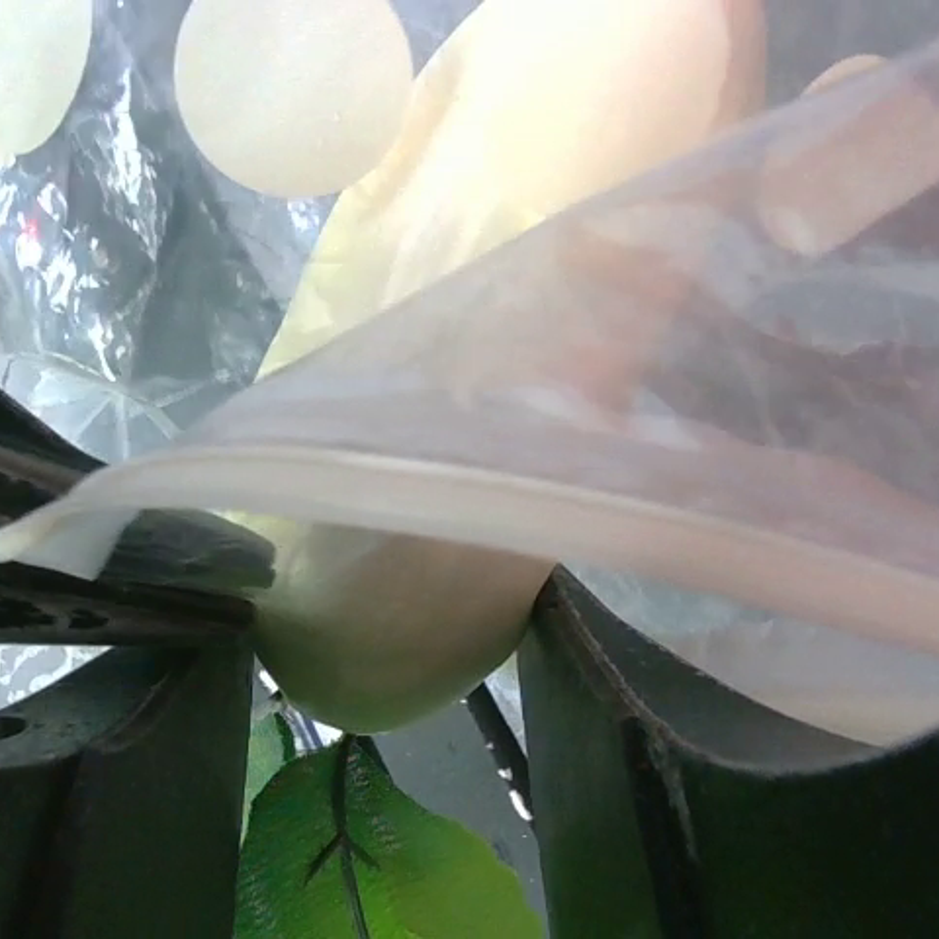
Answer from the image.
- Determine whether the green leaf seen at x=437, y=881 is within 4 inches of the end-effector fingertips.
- yes
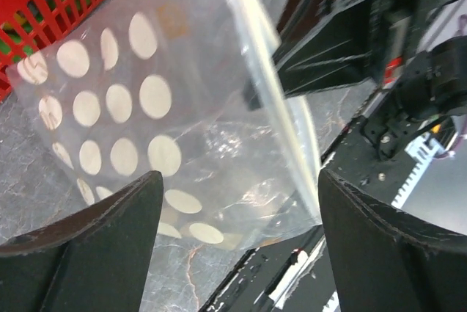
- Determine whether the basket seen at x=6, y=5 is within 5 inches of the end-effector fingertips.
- no
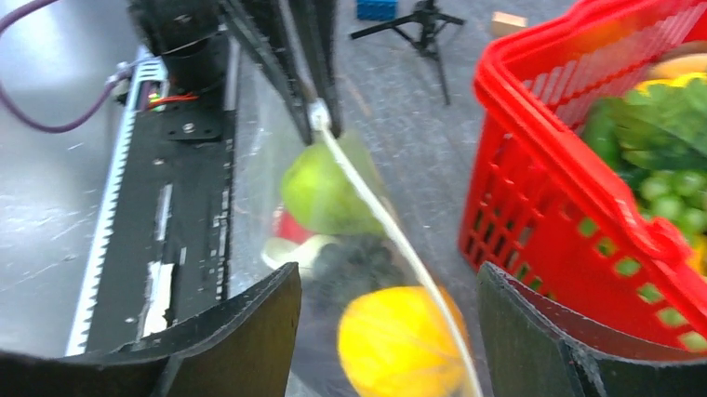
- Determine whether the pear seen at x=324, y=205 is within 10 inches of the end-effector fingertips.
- yes
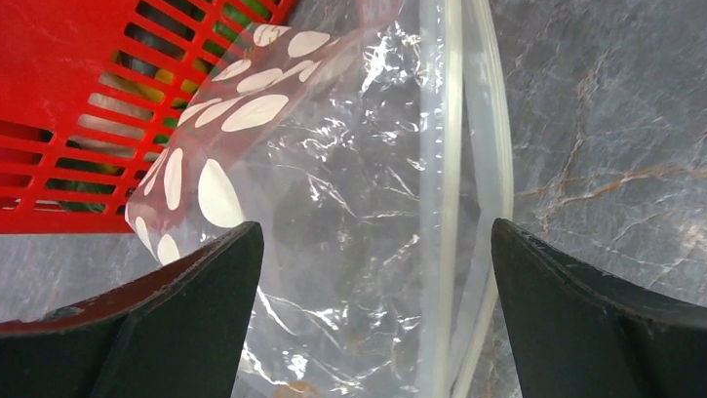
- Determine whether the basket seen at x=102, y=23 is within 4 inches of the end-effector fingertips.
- no
